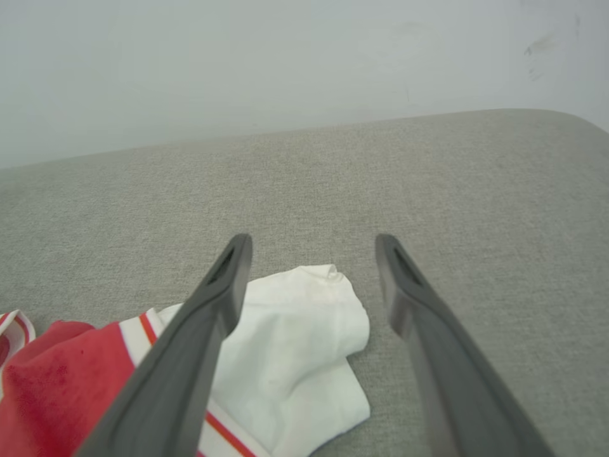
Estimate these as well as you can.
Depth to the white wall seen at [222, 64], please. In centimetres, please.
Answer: Its depth is about 49.7 centimetres.
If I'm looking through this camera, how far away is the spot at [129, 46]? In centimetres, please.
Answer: That's 48.1 centimetres.
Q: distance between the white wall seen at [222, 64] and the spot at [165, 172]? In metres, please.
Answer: Approximately 0.256 metres.
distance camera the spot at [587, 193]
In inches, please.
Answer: The depth is 9.6 inches.
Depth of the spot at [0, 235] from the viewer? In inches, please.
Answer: I'd estimate 11.7 inches.
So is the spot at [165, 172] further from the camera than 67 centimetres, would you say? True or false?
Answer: false
